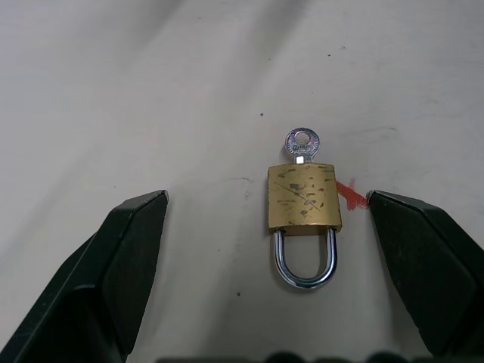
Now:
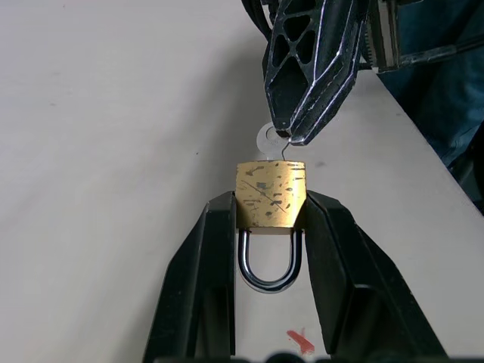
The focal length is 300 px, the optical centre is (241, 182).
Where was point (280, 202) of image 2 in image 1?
moved
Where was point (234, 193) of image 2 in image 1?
on the gripper
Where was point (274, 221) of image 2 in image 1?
moved
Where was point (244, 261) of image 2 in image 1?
on the gripper
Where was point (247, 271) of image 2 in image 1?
on the gripper
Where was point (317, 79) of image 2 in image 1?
moved
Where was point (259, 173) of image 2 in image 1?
moved
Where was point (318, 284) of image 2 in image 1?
on the gripper
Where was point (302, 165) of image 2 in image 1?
moved
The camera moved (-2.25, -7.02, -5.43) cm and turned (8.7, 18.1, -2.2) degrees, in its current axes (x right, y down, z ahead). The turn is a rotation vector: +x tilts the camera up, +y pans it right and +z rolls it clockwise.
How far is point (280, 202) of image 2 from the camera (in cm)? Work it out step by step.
Same point in image 1: it moved, so can't triangulate
Estimated depth ≈ 9.1 cm
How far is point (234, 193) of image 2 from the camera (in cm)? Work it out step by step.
Same point in image 1: it moves with the camera, so can't triangulate
Estimated depth ≈ 9.6 cm
